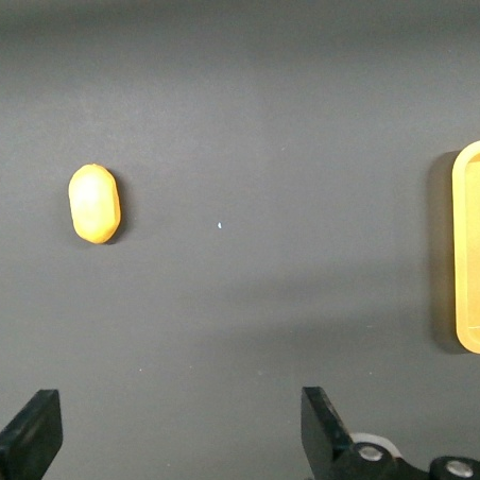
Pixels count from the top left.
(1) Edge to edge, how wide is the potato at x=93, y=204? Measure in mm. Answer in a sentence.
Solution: The real-world width of the potato at x=93, y=204 is close to 56 millimetres.
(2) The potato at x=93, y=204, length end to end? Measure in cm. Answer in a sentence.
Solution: The longest visible dimension of the potato at x=93, y=204 is 9.4 centimetres.
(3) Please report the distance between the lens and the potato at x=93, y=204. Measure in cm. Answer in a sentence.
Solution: The potato at x=93, y=204 has a depth from the camera of 47.3 centimetres.
